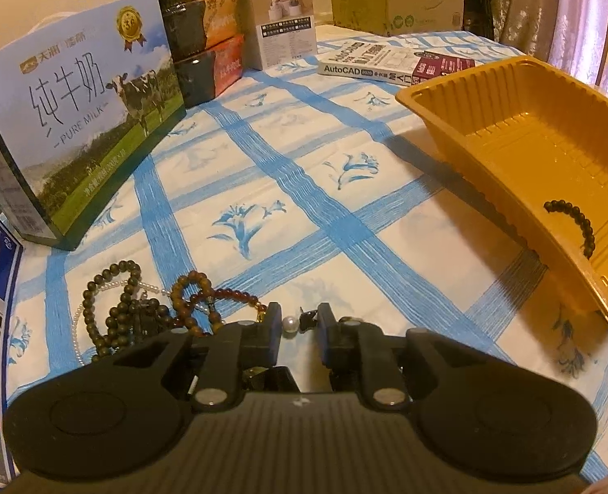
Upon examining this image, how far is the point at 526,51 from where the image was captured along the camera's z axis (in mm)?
1102

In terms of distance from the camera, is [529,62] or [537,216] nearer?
[537,216]

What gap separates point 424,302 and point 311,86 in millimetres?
355

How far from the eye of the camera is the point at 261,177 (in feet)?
0.853

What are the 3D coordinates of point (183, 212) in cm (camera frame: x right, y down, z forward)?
(-10.0, -2.8, 24.0)

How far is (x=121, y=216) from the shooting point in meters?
0.246

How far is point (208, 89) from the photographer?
0.399 metres

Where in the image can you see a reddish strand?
[235, 295]

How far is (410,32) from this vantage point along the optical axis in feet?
2.225

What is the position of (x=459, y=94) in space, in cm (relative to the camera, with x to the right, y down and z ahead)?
(15.2, -14.7, 24.2)

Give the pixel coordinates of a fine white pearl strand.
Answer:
(74, 325)

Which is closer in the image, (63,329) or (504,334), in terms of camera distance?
(504,334)

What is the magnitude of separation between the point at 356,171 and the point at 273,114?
15.5 cm

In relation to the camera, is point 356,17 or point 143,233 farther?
point 356,17

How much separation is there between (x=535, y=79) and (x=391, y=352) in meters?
0.343

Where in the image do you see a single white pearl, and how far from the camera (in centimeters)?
[289, 324], 16.6 centimeters

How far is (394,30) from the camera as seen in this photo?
2.136ft

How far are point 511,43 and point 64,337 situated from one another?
210.0 centimetres

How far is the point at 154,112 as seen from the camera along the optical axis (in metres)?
0.315

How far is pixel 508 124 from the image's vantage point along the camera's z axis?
0.853 ft

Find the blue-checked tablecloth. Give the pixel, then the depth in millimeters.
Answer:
[268, 148], 292 millimeters
